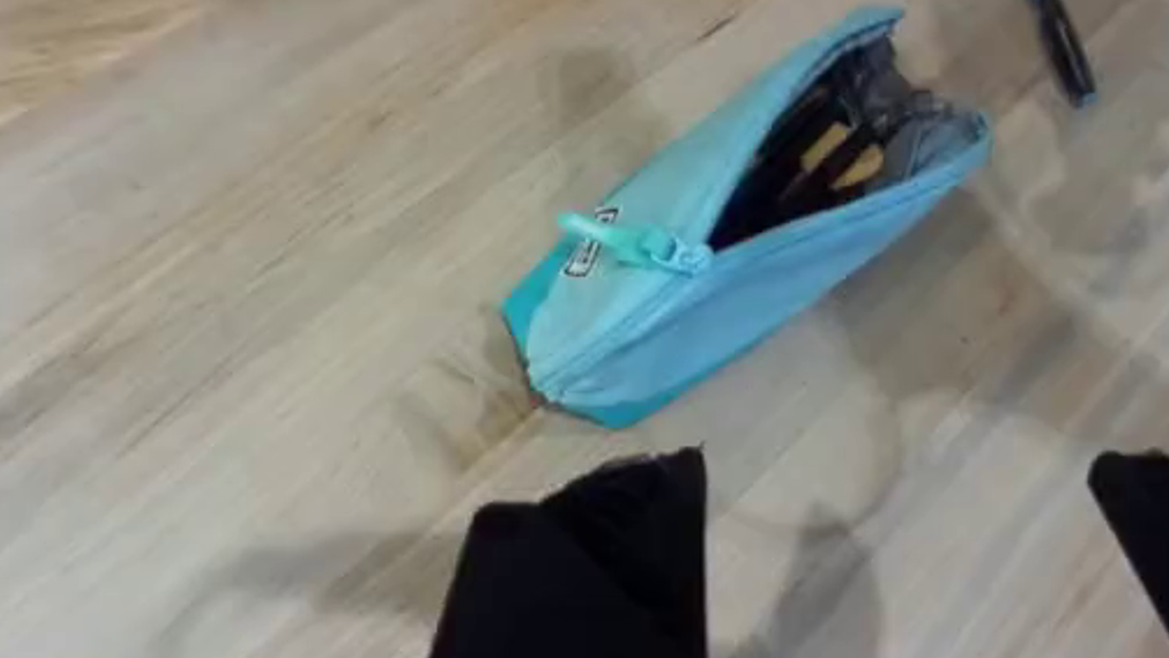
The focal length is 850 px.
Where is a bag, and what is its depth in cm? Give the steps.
Location: (816, 166)
Opposite edges: (679, 141), (799, 309)
Apparent size = √((799 - 679)² + (309 - 141)²) = 206 px
Physical size ≈ 9.0 cm
Distance from the camera = focal length · physical size / apparent size = 850 · 9.0 / 206 = 37.1 cm
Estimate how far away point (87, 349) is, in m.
0.331
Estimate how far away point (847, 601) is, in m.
0.392
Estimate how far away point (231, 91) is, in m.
0.367
